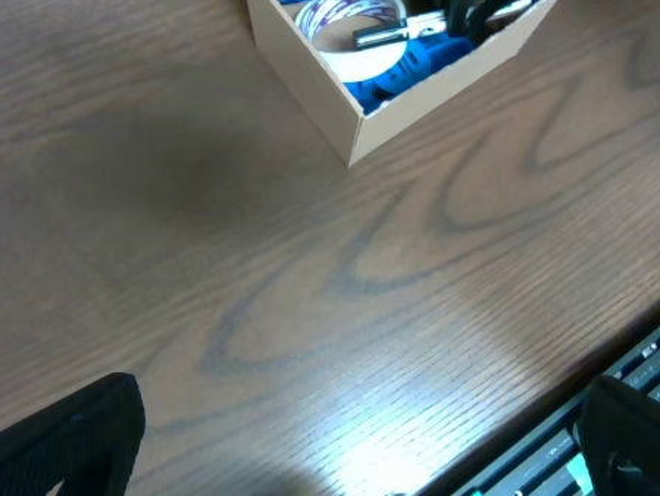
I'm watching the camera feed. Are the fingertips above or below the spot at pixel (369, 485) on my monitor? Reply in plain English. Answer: The fingertips appear above the spot at pixel (369, 485) in the photo.
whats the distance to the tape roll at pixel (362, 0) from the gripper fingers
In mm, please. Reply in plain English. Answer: That's about 382 millimetres.
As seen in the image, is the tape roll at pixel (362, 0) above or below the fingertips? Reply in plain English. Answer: The tape roll at pixel (362, 0) appears above the fingertips in the image.
